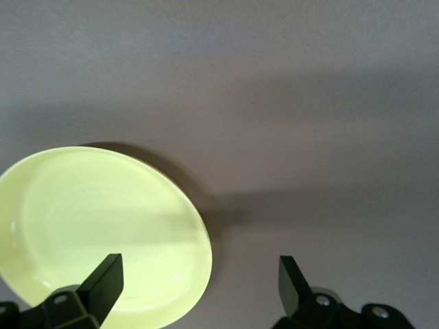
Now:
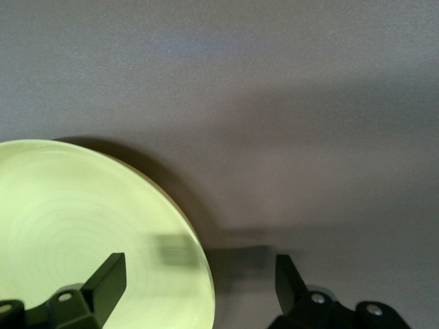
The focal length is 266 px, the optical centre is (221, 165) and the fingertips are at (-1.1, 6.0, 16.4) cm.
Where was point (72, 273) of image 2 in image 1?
[98, 243]
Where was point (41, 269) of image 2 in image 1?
[73, 242]
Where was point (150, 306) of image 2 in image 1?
[158, 262]
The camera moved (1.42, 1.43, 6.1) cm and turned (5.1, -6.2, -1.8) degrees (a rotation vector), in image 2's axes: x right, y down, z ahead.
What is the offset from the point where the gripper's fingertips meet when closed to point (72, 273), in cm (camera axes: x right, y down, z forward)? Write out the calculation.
In image 1: (98, 243)
Lens distortion: small
With the camera's turn undone = (98, 243) rotated by (-5.1, 6.2, 1.8) degrees = (126, 262)
Disparity in x = 126 - 72 = 54 px
Pixels from centre = 126 - 221 = -95 px
Depth = (focal length * move right - pixels from centre * move ahead) / disparity = (266 * 1.42 - (-95) * 6.1) / 54 = (377.72 - (-579.5)) / 54 = 957.22 / 54 = 17.7 cm
Right of the camera = (x - centre x) * depth / focal length = (72 - 221) * 17.7 / 266 = -9.9 cm
Down from the camera = (y - centre y) * depth / focal length = (273 - 165) * 17.7 / 266 = 7.2 cm
From the fingertips = (right, down, depth) - fingertips = (-9.9, 7.2, 17.7) - (-1.1, 6.0, 16.4) = (-8.8, 1.2, 1.3) cm
Is that point where the fingertips would close? no
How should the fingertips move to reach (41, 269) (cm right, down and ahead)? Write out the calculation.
In image 1: (73, 242)
Lens distortion: small
With the camera's turn undone = (73, 242) rotated by (-5.1, 6.2, 1.8) degrees = (103, 259)
Disparity in x = 103 - 41 = 62 px
Pixels from centre = 103 - 221 = -118 px
Depth = (focal length * move right - pixels from centre * move ahead) / disparity = (266 * 1.42 - (-118) * 6.1) / 62 = (377.72 - (-719.8)) / 62 = 1097.52 / 62 = 17.7 cm
Right of the camera = (x - centre x) * depth / focal length = (41 - 221) * 17.7 / 266 = -12.0 cm
Down from the camera = (y - centre y) * depth / focal length = (269 - 165) * 17.7 / 266 = 6.9 cm
From the fingertips = (right, down, depth) - fingertips = (-12.0, 6.9, 17.7) - (-1.1, 6.0, 16.4) = (-10.9, 0.9, 1.3) cm
Is that point where the fingertips would close? no
